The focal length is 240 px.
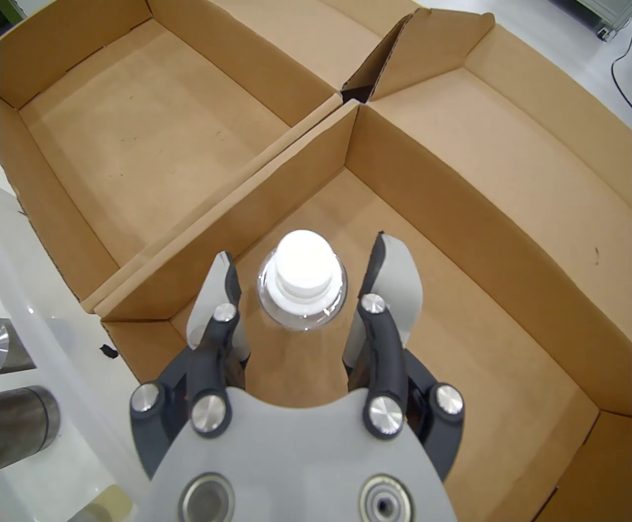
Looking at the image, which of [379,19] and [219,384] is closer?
[219,384]

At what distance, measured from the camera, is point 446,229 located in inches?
7.13

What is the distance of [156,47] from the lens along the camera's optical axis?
262 mm

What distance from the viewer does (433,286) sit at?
0.19m

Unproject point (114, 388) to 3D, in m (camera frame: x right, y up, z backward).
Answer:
(-0.150, -0.106, -0.175)

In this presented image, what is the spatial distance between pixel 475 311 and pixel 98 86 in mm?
448

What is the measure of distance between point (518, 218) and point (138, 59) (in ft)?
1.33

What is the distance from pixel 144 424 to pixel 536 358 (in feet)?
0.86

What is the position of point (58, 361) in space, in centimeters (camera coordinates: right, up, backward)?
(-20.4, -8.9, -17.8)

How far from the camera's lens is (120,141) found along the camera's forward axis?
22.8 cm

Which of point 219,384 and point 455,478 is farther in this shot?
point 455,478

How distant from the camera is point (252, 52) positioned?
0.20m

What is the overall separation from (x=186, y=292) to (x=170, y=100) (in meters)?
0.21

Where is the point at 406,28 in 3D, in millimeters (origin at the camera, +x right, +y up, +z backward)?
(61, 137, -135)

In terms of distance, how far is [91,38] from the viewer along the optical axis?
0.811ft

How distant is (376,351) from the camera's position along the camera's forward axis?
0.07 metres

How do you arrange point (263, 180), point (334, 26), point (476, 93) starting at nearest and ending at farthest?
1. point (263, 180)
2. point (476, 93)
3. point (334, 26)

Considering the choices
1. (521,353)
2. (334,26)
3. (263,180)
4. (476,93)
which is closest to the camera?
(263,180)

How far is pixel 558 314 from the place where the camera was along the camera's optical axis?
5.96 inches

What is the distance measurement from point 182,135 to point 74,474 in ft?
0.98

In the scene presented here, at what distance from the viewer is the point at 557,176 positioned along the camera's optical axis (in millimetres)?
183

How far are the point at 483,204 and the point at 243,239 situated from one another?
0.17 m
